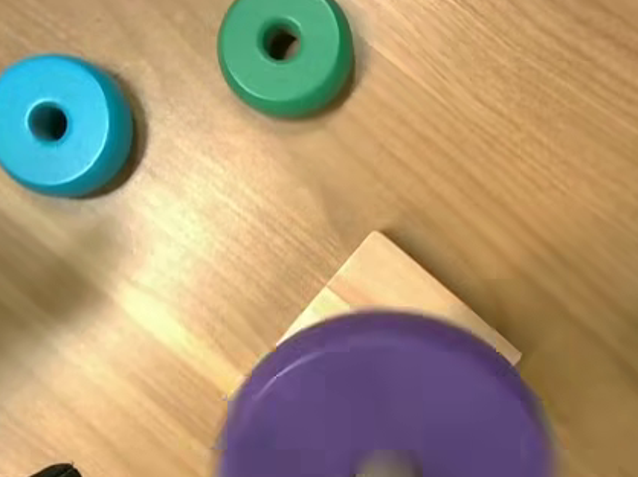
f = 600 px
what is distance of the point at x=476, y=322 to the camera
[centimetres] 24.8cm.
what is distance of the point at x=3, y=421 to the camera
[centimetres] 29.4cm.
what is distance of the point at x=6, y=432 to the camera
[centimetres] 29.4cm.
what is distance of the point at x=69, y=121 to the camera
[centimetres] 26.9cm.
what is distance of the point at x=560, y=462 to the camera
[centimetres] 26.2cm.
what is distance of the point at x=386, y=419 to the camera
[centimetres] 13.3cm.
